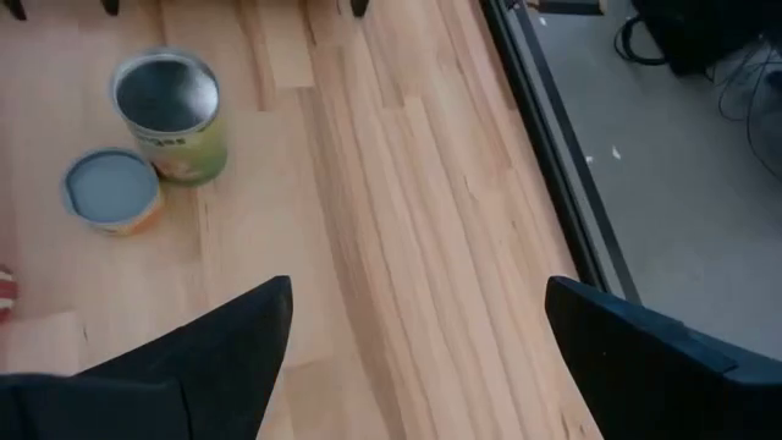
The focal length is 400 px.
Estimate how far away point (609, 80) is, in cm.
188.4
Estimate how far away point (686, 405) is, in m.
0.064
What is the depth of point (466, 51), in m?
0.503
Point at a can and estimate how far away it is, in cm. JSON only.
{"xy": [164, 81], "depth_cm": 26.9}
